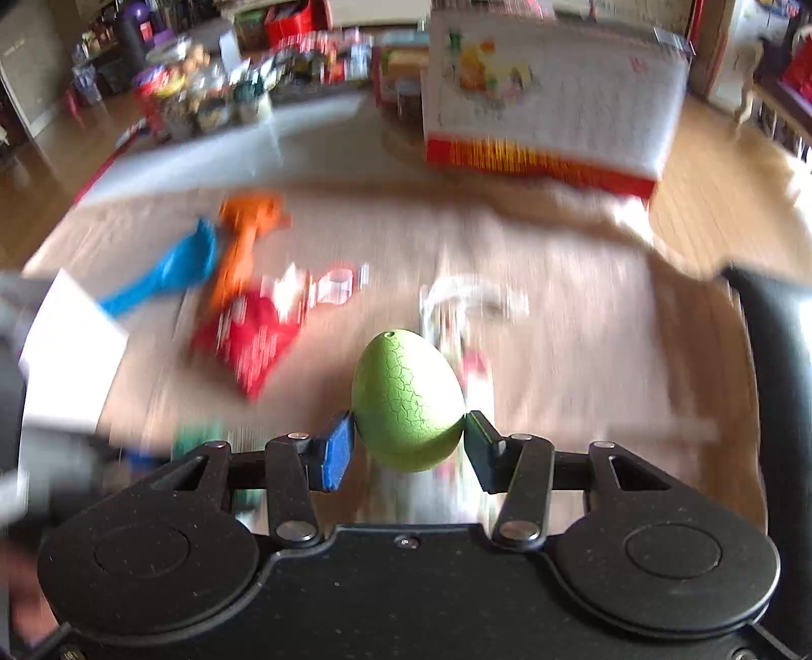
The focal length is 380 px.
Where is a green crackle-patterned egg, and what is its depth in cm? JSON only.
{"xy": [407, 395], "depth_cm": 11.3}
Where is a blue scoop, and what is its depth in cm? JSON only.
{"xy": [190, 262], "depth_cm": 36.1}
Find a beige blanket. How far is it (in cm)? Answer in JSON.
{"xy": [630, 351], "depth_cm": 28.6}
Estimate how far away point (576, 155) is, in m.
0.30
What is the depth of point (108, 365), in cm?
28.8
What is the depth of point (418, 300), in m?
0.32
